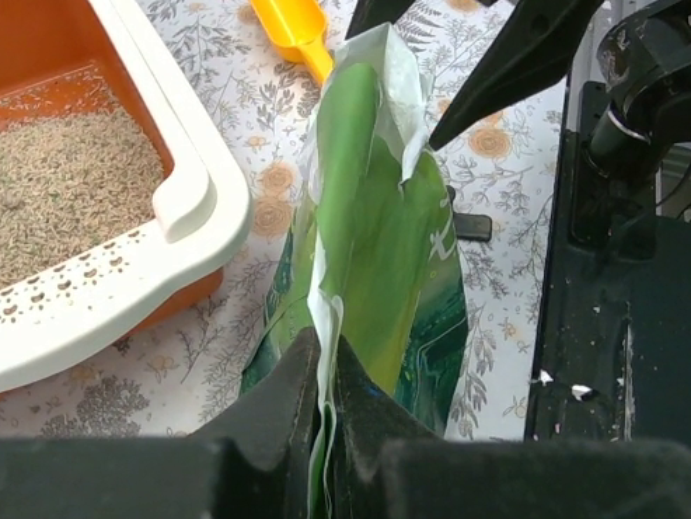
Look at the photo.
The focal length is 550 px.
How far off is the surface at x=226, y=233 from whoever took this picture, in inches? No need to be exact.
13
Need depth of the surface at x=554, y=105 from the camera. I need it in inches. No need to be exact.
22
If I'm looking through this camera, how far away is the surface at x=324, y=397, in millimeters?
97
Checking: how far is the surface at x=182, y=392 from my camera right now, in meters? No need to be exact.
0.39
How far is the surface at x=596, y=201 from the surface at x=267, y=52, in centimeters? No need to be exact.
36
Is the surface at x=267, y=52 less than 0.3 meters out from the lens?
No
